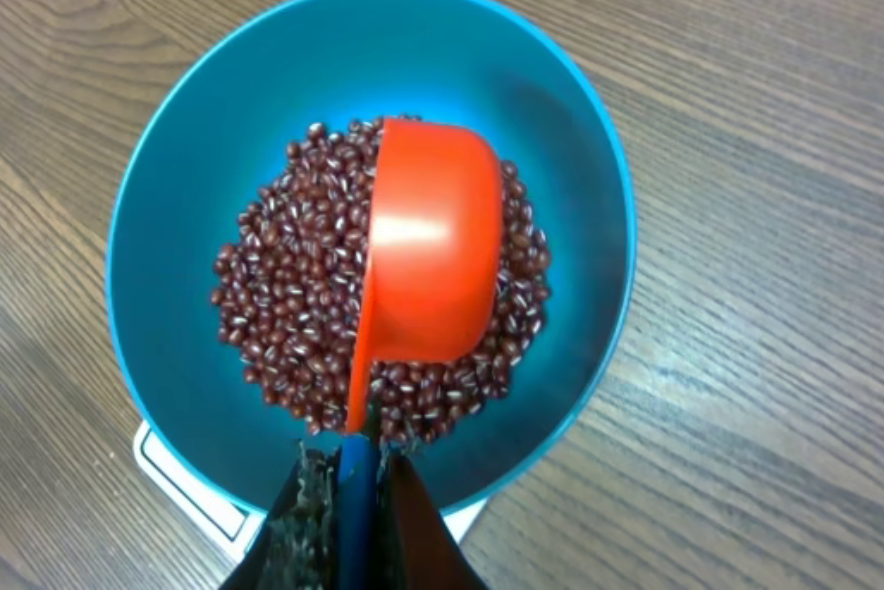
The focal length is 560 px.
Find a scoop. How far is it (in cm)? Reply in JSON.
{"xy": [435, 212], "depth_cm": 12.0}
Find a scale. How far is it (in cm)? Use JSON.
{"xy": [229, 523], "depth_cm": 25.4}
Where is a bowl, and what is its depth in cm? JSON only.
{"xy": [370, 49], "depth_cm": 20.1}
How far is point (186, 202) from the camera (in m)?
0.216
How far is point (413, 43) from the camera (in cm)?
19.5
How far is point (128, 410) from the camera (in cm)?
29.9
